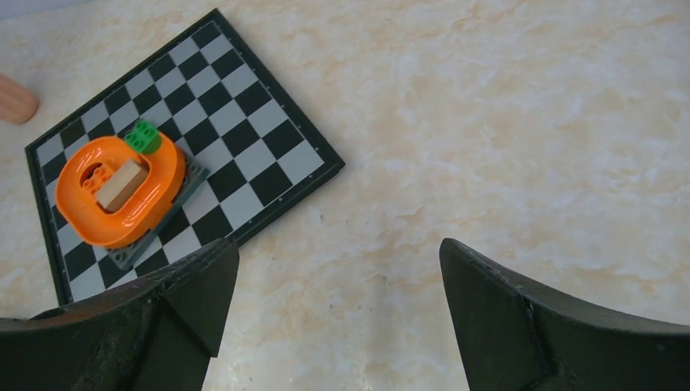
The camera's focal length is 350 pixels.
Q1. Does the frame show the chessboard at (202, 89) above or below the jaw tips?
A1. above

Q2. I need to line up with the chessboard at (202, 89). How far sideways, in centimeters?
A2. left by 16.6 cm

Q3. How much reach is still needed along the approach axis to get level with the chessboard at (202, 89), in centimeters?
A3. approx. 28.8 cm

